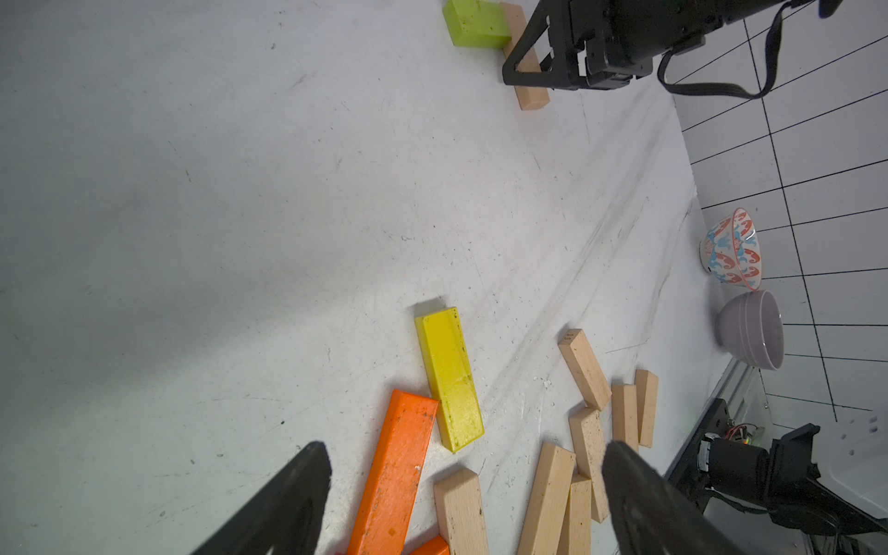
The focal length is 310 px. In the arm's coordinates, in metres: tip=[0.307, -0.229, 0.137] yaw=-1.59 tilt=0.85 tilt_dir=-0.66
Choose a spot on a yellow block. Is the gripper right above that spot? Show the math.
Yellow block: pixel (448, 379)
Spot straight below the gripper: (350, 397)
Offset right in the image ~ 0.062 m
Offset up in the image ~ 0.007 m
Image right, in the arm's axes = (cos(yaw), sin(yaw)) = (cos(-1.59), sin(-1.59)) = (-0.019, -1.000)
Image up, in the arm's axes = (-sin(yaw), cos(yaw)) = (1.000, -0.019)
Move = offset right * image right + offset up * image up = 0.062 * (-0.019, -1.000) + 0.007 * (1.000, -0.019) = (0.006, -0.062) m
Goal = tip + move = (0.307, -0.229) + (0.006, -0.062) = (0.313, -0.291) m
Length of the move = sqrt(0.006**2 + (-0.062)**2) = 0.062 m
Lined up (within 0.02 m)? 0.062 >= 0.02, so no
